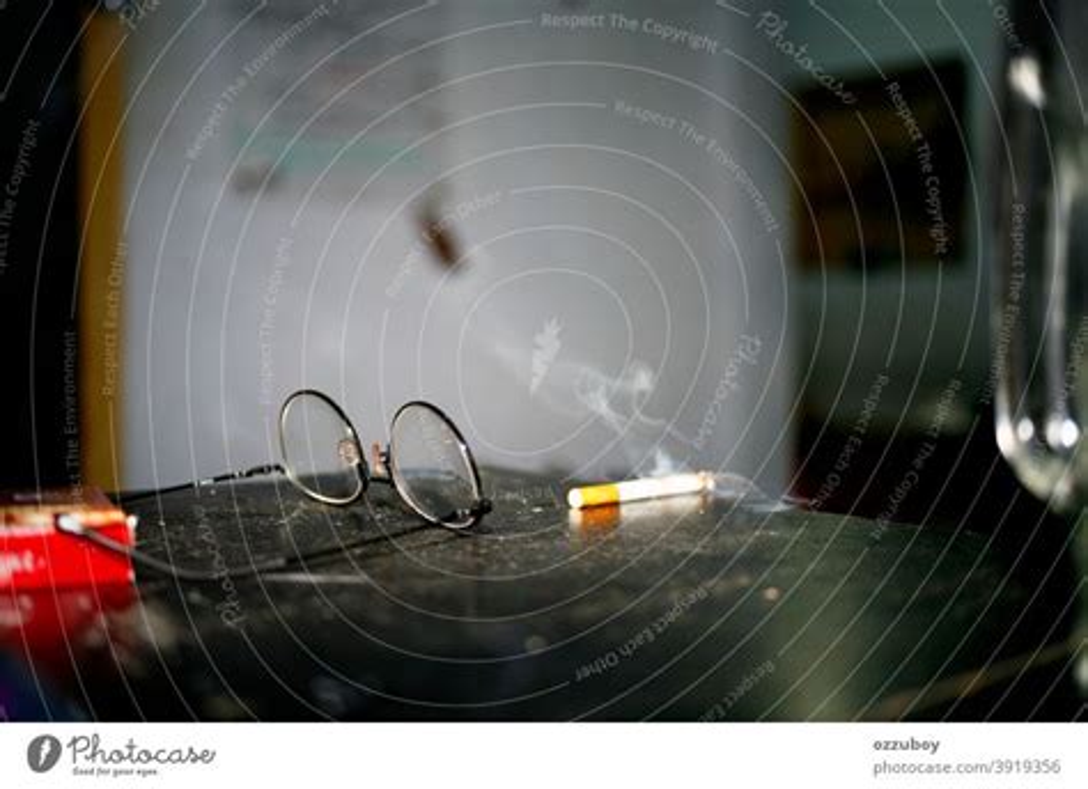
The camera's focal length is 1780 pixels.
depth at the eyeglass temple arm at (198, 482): 27.6in
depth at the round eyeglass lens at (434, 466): 25.7in
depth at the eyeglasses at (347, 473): 26.7in
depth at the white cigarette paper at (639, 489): 27.5in
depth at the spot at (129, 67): 27.4in
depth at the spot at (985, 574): 23.9in
